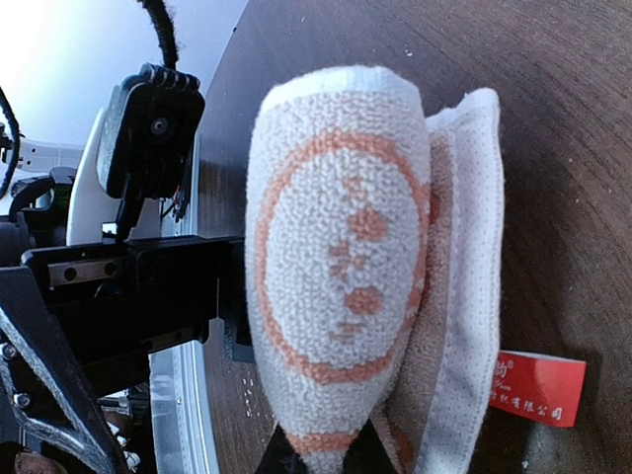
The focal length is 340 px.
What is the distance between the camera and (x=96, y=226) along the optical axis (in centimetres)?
13.5

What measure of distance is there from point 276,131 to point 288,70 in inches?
7.65

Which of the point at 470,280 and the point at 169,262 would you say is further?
the point at 169,262

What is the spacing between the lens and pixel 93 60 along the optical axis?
528 mm

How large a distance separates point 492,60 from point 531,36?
1.6 cm

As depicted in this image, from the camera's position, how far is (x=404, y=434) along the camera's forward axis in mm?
89

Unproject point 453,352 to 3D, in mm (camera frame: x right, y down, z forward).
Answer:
(35, 31, 80)

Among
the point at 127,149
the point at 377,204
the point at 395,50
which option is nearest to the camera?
the point at 377,204

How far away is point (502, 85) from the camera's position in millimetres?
86

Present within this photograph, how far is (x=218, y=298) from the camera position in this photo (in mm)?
178

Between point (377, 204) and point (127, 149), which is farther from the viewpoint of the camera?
point (127, 149)

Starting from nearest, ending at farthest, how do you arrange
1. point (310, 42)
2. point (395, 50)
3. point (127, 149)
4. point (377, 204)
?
point (377, 204), point (127, 149), point (395, 50), point (310, 42)

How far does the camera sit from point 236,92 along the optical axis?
14.38 inches

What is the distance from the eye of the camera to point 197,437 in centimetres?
29.8

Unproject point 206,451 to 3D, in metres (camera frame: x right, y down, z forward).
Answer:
(-0.112, 0.212, 0.268)

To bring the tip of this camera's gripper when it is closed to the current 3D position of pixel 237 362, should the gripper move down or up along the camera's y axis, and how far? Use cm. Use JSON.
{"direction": "down", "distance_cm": 3.8}

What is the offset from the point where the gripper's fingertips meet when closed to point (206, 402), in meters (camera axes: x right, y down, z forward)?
(-0.112, 0.108, 0.192)

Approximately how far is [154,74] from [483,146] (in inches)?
4.52

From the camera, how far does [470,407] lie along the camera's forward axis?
0.239ft

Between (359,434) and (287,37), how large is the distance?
0.288 m

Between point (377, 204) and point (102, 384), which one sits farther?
point (102, 384)

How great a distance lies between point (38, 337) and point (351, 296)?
9.0 centimetres

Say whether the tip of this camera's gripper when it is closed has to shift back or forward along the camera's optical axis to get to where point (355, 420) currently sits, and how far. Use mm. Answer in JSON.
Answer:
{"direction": "back", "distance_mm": 27}

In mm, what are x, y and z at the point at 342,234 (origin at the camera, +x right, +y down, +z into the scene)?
(4, 0, 64)

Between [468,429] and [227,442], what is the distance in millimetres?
223

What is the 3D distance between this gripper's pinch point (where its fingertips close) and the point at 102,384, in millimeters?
105

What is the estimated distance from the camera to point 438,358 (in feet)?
0.274
